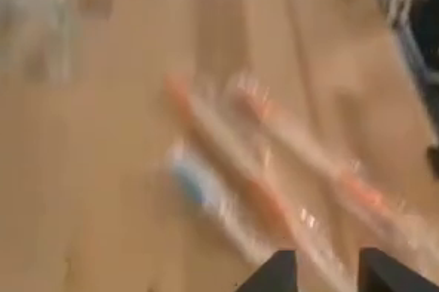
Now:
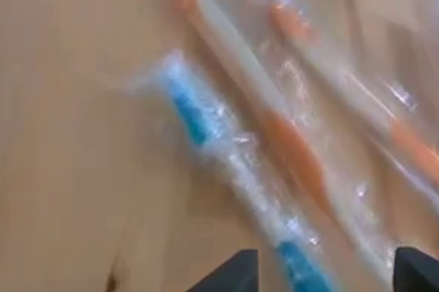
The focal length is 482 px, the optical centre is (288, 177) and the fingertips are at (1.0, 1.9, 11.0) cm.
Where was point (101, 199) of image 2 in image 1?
[138, 249]
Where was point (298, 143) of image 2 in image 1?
[267, 196]
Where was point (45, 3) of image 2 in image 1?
[88, 120]
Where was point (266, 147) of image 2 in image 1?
[244, 202]
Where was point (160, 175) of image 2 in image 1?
[173, 229]
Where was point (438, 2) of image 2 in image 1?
[379, 67]
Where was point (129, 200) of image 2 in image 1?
[156, 248]
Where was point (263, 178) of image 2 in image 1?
[244, 223]
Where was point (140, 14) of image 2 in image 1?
[151, 118]
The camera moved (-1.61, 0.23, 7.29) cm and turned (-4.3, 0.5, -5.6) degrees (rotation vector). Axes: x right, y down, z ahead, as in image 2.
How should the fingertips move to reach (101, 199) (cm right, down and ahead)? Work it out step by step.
Same point in image 1: (138, 249)
Lens distortion: small
With the camera's turn undone = (138, 249) rotated by (4.3, -0.5, 5.6) degrees = (130, 198)
Parallax in x = 130 - 101 = 29 px
Pixels from centre = 130 - 288 = -158 px
Depth = (focal length * move right - pixels from centre * move ahead) / parallax = (482 * (-1.61) - (-158) * 7.29) / 29 = (-776.02 - (-1151.82)) / 29 = 375.8 / 29 = 13.0 cm
Right of the camera = (x - centre x) * depth / focal length = (101 - 288) * 13.0 / 482 = -5.0 cm
Down from the camera = (y - centre y) * depth / focal length = (199 - 177) * 13.0 / 482 = 0.6 cm
From the fingertips = (right, down, depth) - fingertips = (-5.0, 0.6, 13.0) - (1.0, 1.9, 11.0) = (-6.0, -1.3, 2.0) cm
Between the fingers? no
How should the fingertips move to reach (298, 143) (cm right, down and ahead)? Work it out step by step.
Same point in image 1: (267, 196)
Lens distortion: small
With the camera's turn undone = (267, 196) rotated by (4.3, -0.5, 5.6) degrees = (263, 158)
Parallax in x = 263 - 298 = -35 px
Pixels from centre = 263 - 288 = -25 px
Depth = (focal length * move right - pixels from centre * move ahead) / parallax = (482 * (-1.61) - (-25) * 7.29) / (-35) = (-776.02 - (-182.25)) / (-35) = -593.77 / (-35) = 17.0 cm
Right of the camera = (x - centre x) * depth / focal length = (298 - 288) * 17.0 / 482 = 0.4 cm
Down from the camera = (y - centre y) * depth / focal length = (143 - 177) * 17.0 / 482 = -1.2 cm
From the fingertips = (right, down, depth) - fingertips = (0.4, -1.2, 17.0) - (1.0, 1.9, 11.0) = (-0.6, -3.1, 6.0) cm
Between the fingers? no
